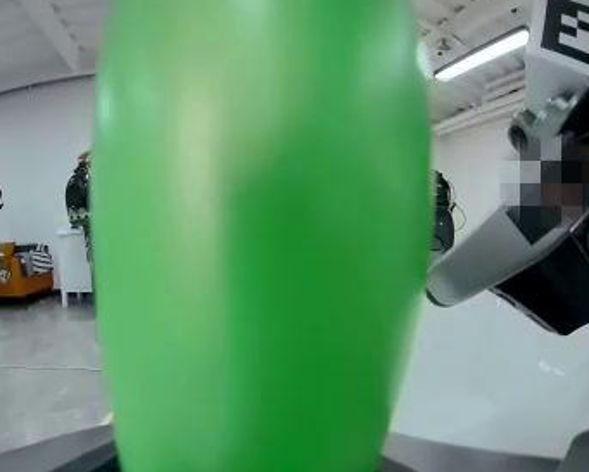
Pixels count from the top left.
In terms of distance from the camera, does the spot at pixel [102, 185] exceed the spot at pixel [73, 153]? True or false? false
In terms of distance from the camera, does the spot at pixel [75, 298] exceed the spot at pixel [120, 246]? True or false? true
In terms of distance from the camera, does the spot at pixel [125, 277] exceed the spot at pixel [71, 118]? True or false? false
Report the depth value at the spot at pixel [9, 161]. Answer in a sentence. In camera coordinates, the spot at pixel [9, 161] has a depth of 1.96 m.
